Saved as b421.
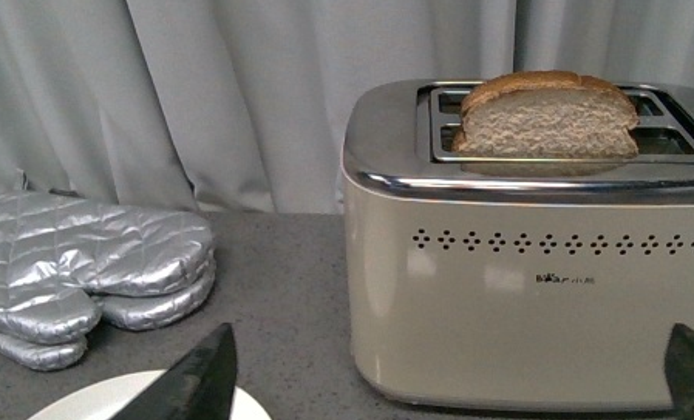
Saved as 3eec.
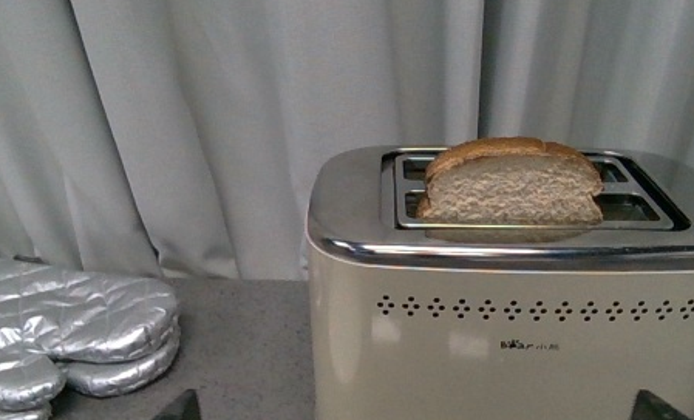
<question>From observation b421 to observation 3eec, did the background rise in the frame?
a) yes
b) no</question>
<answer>b</answer>
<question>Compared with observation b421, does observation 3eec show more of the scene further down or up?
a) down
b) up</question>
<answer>b</answer>
